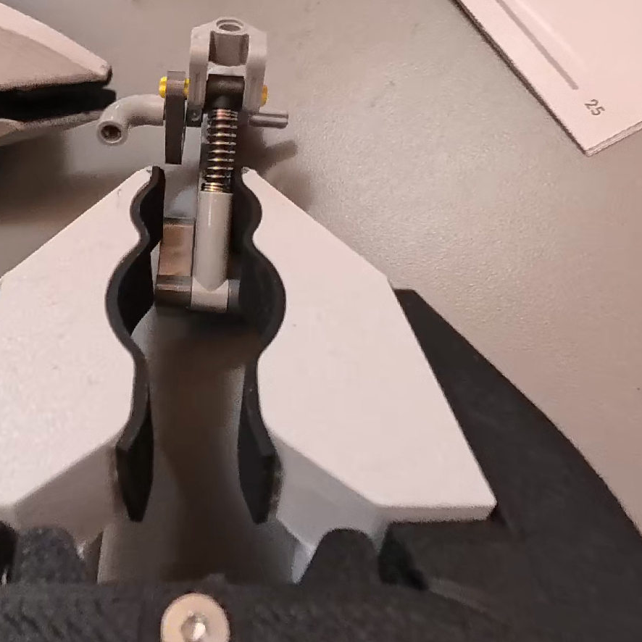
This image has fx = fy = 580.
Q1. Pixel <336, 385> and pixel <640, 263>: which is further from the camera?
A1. Pixel <640, 263>.

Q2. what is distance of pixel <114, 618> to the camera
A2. 2.1 in.

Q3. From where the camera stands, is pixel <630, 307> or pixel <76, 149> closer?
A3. Pixel <630, 307>.

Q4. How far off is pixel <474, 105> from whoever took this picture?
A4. 5.8 in.

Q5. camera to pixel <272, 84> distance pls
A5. 6.2 in.

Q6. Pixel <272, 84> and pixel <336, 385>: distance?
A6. 4.3 in.

